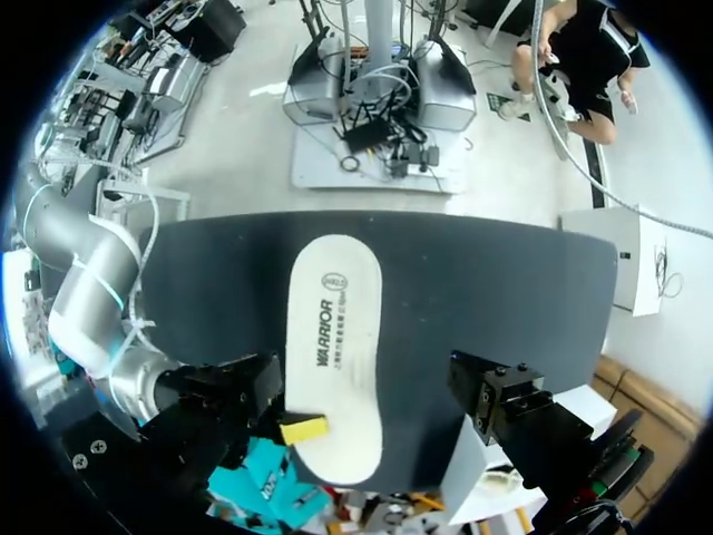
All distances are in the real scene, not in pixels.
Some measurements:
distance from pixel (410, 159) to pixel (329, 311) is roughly 903 mm
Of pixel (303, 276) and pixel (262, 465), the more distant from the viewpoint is pixel (262, 465).
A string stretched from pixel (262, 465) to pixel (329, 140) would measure 1164 mm.
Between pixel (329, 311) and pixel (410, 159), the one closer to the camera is pixel (329, 311).
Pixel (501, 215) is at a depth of 1001 mm.
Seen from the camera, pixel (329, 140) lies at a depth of 952 mm.
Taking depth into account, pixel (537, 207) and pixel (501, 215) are 256 mm apart.
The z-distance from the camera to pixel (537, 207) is 974 mm.
